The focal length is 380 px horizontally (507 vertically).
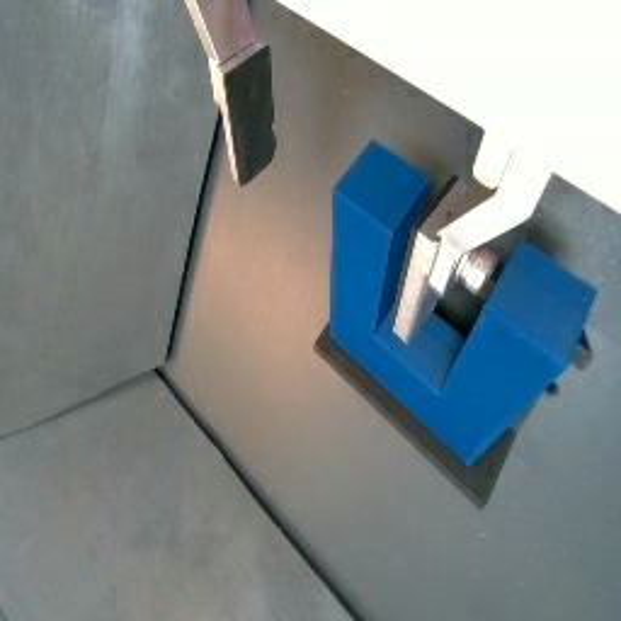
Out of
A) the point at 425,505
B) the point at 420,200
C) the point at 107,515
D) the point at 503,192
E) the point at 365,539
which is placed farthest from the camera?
the point at 107,515

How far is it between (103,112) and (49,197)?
7.1cm

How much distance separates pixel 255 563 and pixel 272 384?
11.7 centimetres

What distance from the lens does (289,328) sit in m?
0.302

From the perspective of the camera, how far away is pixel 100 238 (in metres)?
0.322

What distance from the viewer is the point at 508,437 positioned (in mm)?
219

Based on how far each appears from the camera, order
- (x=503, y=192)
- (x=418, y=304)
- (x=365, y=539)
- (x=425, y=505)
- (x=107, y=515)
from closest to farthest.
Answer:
(x=503, y=192)
(x=418, y=304)
(x=425, y=505)
(x=365, y=539)
(x=107, y=515)

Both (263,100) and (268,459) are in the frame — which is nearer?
(263,100)

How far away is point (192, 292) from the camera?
0.355 meters

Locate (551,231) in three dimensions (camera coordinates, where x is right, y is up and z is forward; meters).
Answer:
(0.134, 0.032, 0.202)

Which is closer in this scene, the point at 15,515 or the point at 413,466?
the point at 413,466

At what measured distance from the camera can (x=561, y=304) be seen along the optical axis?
0.136 m

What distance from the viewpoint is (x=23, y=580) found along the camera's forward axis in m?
0.336

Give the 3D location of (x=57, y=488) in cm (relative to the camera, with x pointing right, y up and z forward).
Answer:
(-23.9, -13.0, 36.3)

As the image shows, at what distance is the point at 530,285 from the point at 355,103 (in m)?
0.153

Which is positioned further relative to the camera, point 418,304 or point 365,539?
point 365,539

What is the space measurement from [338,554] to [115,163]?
0.981ft

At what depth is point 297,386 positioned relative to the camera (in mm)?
307

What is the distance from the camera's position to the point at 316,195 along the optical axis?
273mm

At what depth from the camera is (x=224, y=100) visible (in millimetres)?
132

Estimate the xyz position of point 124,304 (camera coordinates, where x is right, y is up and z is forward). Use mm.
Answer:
(-166, 4, 349)

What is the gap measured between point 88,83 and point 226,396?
0.718ft

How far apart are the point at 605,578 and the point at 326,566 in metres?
0.191
